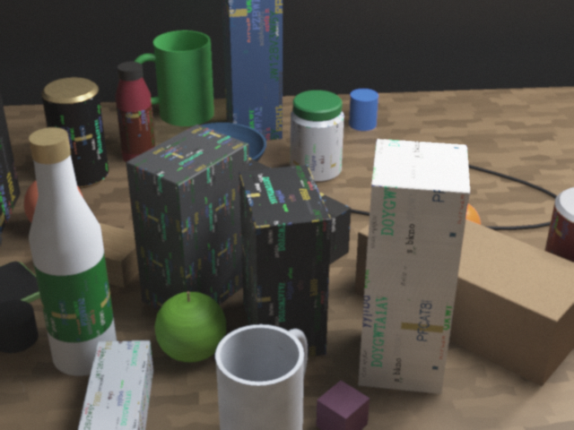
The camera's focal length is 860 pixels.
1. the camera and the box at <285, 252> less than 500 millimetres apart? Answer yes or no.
no
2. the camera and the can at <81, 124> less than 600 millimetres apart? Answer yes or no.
no
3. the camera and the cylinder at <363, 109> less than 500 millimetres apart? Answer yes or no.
no
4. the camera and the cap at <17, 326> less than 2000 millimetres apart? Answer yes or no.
yes
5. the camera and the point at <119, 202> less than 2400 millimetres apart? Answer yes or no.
yes
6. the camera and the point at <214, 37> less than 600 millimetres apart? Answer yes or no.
no
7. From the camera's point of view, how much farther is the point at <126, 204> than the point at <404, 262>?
334 millimetres
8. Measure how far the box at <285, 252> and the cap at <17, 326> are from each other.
266 millimetres
